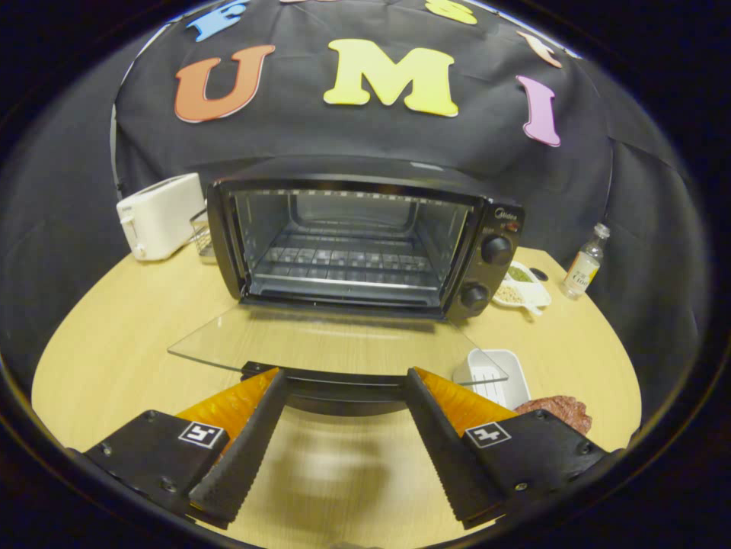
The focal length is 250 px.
### Next, the distance between the surface at [304, 133] and the white divided dish seen at [525, 286]. Answer in cm.
63.1 centimetres

### Which of the surface at [410, 436] and the white divided dish seen at [525, 286] is the camera farther from?
the white divided dish seen at [525, 286]

### What's the distance from my viewpoint to the surface at [417, 178], in cm?
22.8 centimetres

### what is distance between the surface at [366, 324] and the surface at [307, 332]
Answer in cm.
8.0 centimetres

### Looking at this photo, is the surface at [366, 324] farther from the camera than the surface at [304, 133]?
no

### Guess how far the surface at [265, 207] is from the lens. Answer in cm.
31.5 centimetres

### For the surface at [307, 332] and the surface at [459, 144], whose distance to the camera is larger?
the surface at [459, 144]

